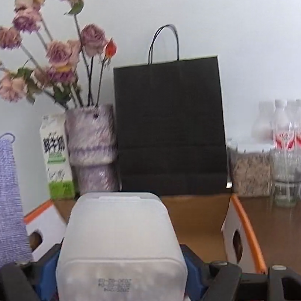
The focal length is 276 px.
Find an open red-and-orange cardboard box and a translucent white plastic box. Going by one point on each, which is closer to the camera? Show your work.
Open red-and-orange cardboard box: at (198, 217), depth ~ 45.1 cm
Translucent white plastic box: at (120, 250), depth ~ 11.0 cm
Depths: 11.0 < 45.1
Closer: translucent white plastic box
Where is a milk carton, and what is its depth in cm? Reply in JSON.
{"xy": [56, 158], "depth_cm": 73.4}
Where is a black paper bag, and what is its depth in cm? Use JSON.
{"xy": [170, 128], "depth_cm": 61.0}
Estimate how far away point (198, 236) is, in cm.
44.8
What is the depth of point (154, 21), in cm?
63.6
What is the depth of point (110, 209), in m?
0.140
